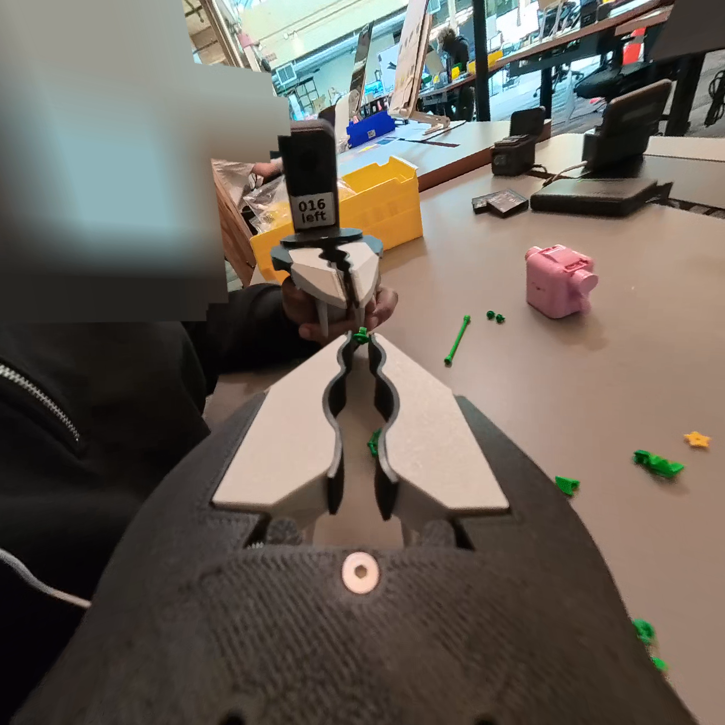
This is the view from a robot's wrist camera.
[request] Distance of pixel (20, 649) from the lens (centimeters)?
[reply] 13.4
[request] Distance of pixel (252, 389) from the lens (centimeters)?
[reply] 36.2
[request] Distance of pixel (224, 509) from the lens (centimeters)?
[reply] 6.3
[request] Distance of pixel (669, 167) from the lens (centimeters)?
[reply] 41.2
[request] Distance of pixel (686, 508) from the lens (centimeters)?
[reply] 15.5
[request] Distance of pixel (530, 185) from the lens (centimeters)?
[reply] 52.8
